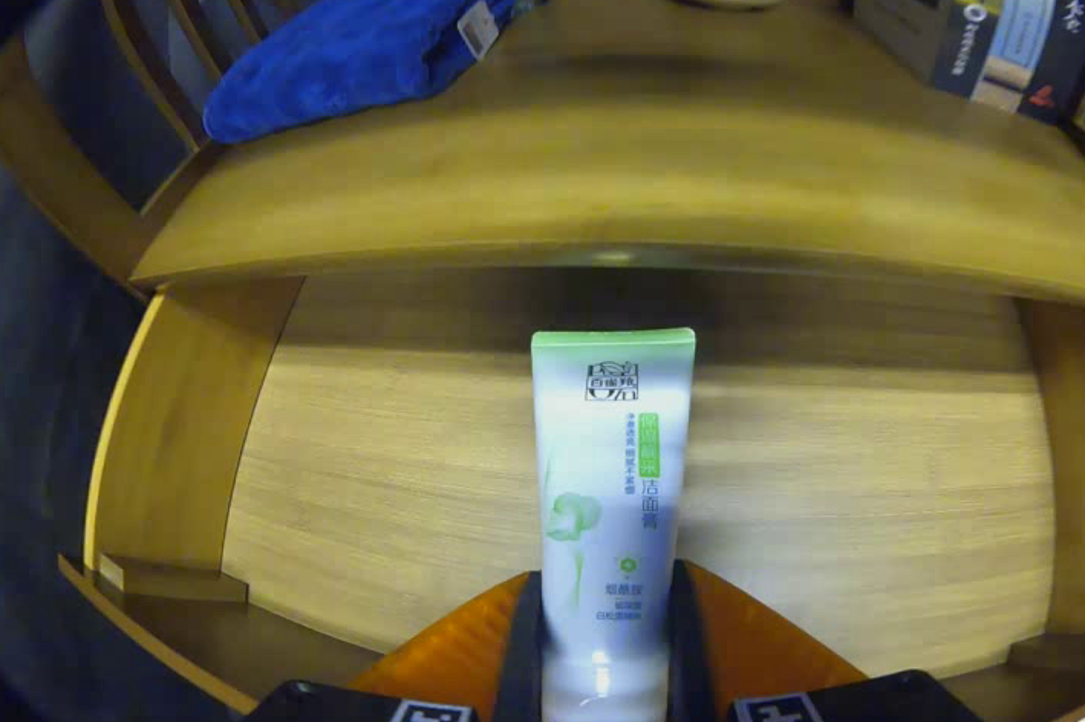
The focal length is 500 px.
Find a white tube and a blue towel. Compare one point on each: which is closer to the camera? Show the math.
White tube: at (609, 374), depth ~ 12.5 cm
Blue towel: at (371, 52), depth ~ 18.7 cm
Comparison: 12.5 < 18.7
Closer: white tube
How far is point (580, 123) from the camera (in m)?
0.199
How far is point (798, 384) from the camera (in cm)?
26.1
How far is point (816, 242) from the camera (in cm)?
15.8
